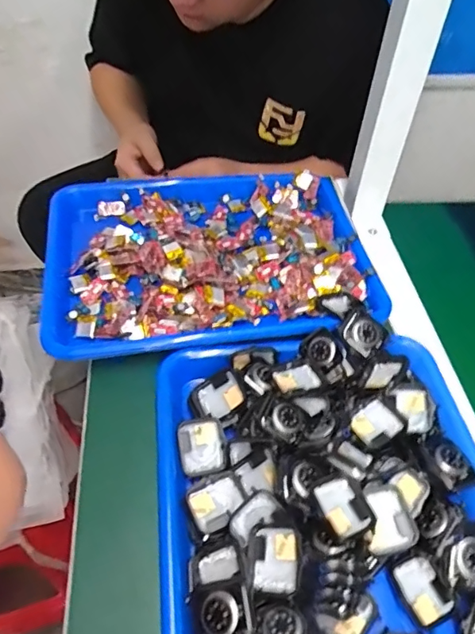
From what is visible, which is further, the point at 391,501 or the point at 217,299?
the point at 217,299

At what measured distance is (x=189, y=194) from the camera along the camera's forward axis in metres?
0.60

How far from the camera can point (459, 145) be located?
121.2 cm

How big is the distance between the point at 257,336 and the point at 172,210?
0.22 metres

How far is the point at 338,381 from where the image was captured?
42.1 centimetres

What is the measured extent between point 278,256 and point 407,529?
29.0cm

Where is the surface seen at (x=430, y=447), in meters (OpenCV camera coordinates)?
(0.148, 0.100, 0.384)

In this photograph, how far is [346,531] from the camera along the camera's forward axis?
33.4 centimetres

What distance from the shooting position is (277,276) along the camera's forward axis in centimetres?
52.2

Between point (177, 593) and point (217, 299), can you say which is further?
point (217, 299)

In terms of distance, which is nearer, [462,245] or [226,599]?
[226,599]

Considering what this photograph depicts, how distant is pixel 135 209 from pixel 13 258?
0.89 metres

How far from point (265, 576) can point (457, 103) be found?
109.9 centimetres

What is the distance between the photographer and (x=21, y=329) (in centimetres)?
73.0

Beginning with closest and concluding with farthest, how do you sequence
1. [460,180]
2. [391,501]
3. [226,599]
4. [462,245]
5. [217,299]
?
[226,599]
[391,501]
[217,299]
[462,245]
[460,180]

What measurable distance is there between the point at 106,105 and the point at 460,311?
2.623 feet

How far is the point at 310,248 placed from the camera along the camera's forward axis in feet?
1.81

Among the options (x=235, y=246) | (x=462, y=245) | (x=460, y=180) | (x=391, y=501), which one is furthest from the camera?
(x=460, y=180)

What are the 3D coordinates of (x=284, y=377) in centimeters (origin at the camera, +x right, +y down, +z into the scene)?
(4.0, 5.1, 42.4)

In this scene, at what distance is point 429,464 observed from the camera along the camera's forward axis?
37.2cm

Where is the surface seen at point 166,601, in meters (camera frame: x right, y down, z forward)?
(-0.047, 0.187, 0.330)

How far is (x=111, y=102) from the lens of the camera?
1014 mm

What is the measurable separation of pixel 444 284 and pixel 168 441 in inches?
22.09
